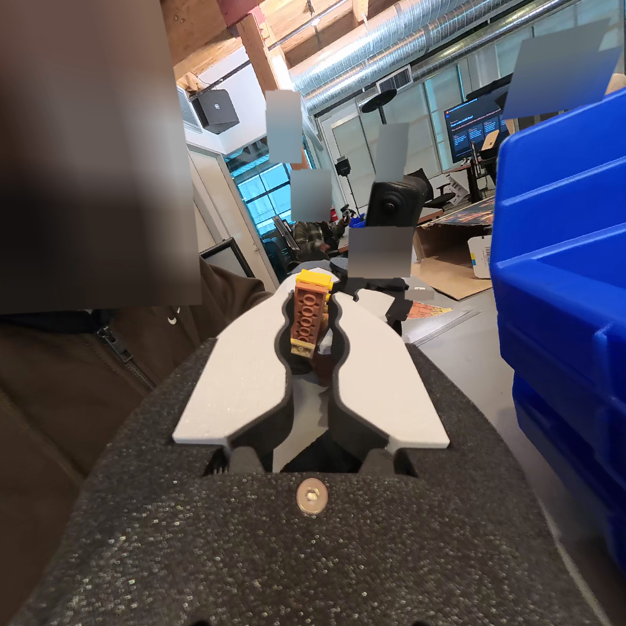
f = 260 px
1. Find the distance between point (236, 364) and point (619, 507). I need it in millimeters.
140 mm
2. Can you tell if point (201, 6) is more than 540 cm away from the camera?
no
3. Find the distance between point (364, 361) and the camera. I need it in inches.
3.4 in
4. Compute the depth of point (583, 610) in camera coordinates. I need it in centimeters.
4.1 cm
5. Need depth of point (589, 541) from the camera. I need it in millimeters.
123 mm
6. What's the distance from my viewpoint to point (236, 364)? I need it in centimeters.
8.4 cm
